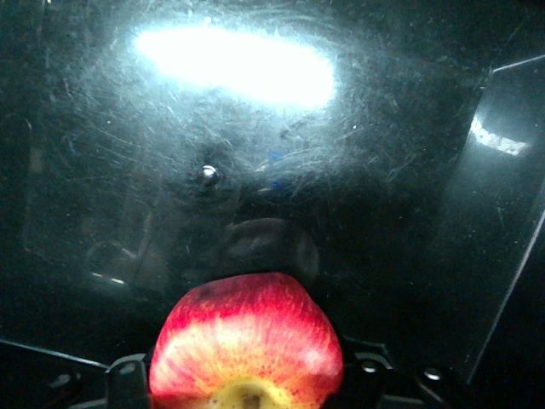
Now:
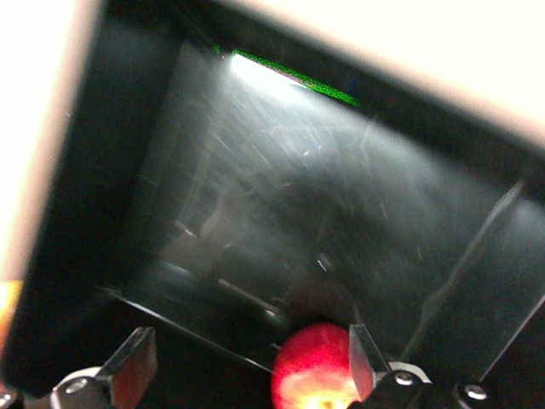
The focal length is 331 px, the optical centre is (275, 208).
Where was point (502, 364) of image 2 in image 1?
[520, 293]
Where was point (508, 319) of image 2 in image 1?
[515, 218]
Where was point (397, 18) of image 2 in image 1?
out of view
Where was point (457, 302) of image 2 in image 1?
[433, 207]
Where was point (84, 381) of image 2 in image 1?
on the gripper
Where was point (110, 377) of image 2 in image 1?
on the gripper
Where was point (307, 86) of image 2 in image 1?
out of view
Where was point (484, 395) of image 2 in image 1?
on the gripper
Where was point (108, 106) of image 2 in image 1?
out of view
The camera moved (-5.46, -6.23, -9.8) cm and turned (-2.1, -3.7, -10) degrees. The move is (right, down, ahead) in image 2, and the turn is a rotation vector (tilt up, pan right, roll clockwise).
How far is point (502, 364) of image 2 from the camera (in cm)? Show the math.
Same point in image 1: (520, 293)
Lens distortion: small
With the camera's turn undone = (520, 293) rotated by (2.1, 3.7, 10) degrees = (533, 329)
Parallax in y = 329 − 364 = -35 px
Pixels from centre = 329 − 208 = 121 px
Depth = (focal length × move down − pixels from centre × move ahead) ÷ parallax = (331 × (-6.23) − 121 × (-9.8)) ÷ (-35) = (-2062.13 − (-1185.8)) ÷ (-35) = -876.33 ÷ (-35) = 25.0 cm
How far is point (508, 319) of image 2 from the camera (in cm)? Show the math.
Same point in image 1: (515, 218)
Lens distortion: small
With the camera's turn undone = (515, 218) rotated by (2.1, 3.7, 10) degrees = (544, 252)
Parallax in y = 252 − 319 = -67 px
Pixels from centre = 252 − 208 = 44 px
Depth = (focal length × move down − pixels from centre × move ahead) ÷ parallax = (331 × (-6.23) − 44 × (-9.8)) ÷ (-67) = (-2062.13 − (-431.2)) ÷ (-67) = -1630.93 ÷ (-67) = 24.3 cm
